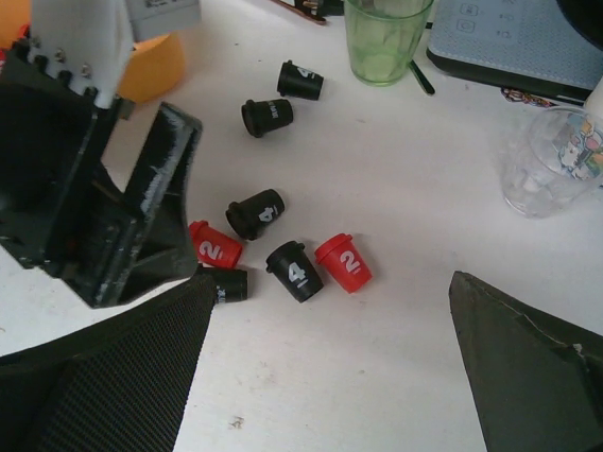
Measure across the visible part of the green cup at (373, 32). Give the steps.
Physical size ≈ 7.0 cm
Endpoints: (346, 32), (421, 32)
Apparent size = 421 - 346 = 75 px
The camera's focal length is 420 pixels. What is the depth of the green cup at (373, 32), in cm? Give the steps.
Distance = focal length · physical size / apparent size = 420 · 7.0 / 75 = 39.2 cm
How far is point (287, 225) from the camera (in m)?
0.368
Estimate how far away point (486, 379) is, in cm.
11.5
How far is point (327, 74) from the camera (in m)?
0.445
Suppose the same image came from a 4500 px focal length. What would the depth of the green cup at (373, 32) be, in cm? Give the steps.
Distance = focal length · physical size / apparent size = 4500 · 7.0 / 75 = 420.0 cm
